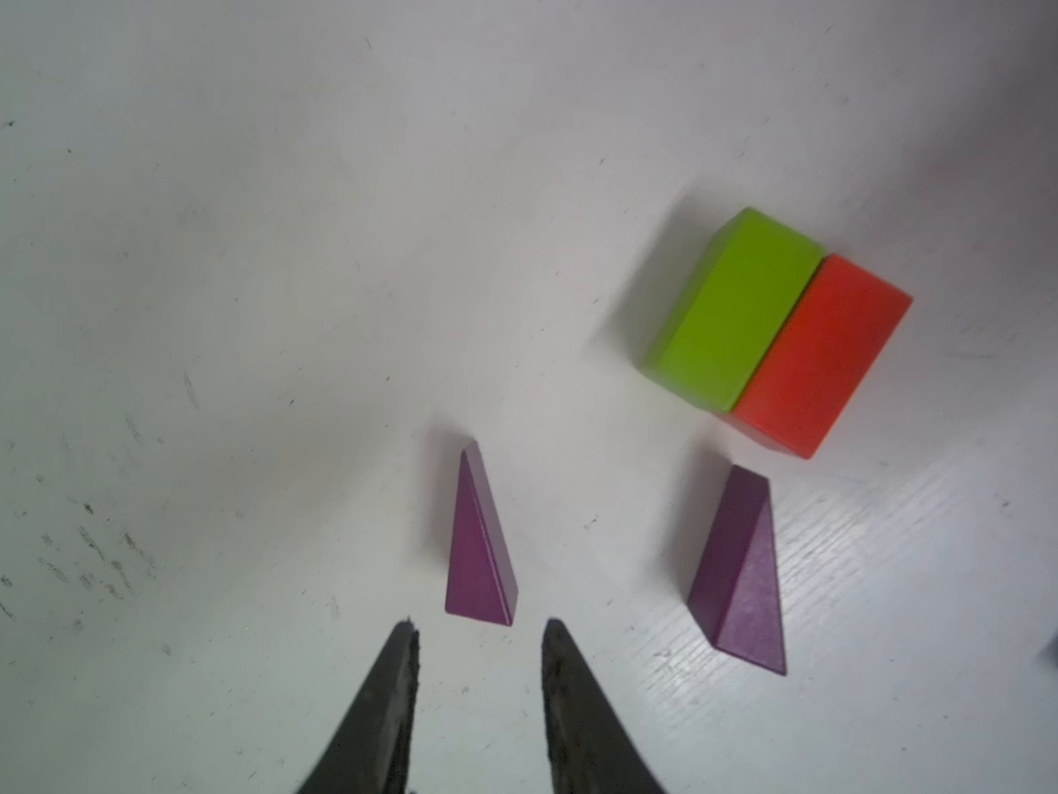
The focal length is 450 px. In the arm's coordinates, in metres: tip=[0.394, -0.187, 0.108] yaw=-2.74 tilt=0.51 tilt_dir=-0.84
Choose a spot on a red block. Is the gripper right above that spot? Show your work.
Red block: pixel (848, 312)
Spot straight below the gripper: (523, 518)
Offset right in the image ≈ 0.109 m
Offset up in the image ≈ 0.075 m
Image right, in the arm's axes = (cos(yaw), sin(yaw)) = (cos(-2.74), sin(-2.74)) = (-0.920, -0.391)
Image up, in the arm's axes = (-sin(yaw), cos(yaw)) = (0.391, -0.920)
Move = offset right × image right + offset up × image up = 0.109 × (-0.920, -0.391) + 0.075 × (0.391, -0.920) = (-0.071, -0.112) m
Target = tip + move = (0.394, -0.187) + (-0.071, -0.112) = (0.323, -0.299) m
Length of the move = √((-0.071)² + (-0.112)²) = 0.133 m
Lined up (within 0.02 m)? 0.133 ≥ 0.02, so no
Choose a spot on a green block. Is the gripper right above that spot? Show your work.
Green block: pixel (760, 260)
Spot straight below the gripper: (523, 518)
Offset right in the image ≈ 0.083 m
Offset up in the image ≈ 0.092 m
Image right, in the arm's axes = (cos(yaw), sin(yaw)) = (cos(-2.74), sin(-2.74)) = (-0.920, -0.391)
Image up, in the arm's axes = (-sin(yaw), cos(yaw)) = (0.391, -0.920)
Move = offset right × image right + offset up × image up = 0.083 × (-0.920, -0.391) + 0.092 × (0.391, -0.920) = (-0.040, -0.117) m
Target = tip + move = (0.394, -0.187) + (-0.040, -0.117) = (0.354, -0.304) m
Length of the move = √((-0.040)² + (-0.117)²) = 0.124 m
Lined up (within 0.02 m)? 0.124 ≥ 0.02, so no
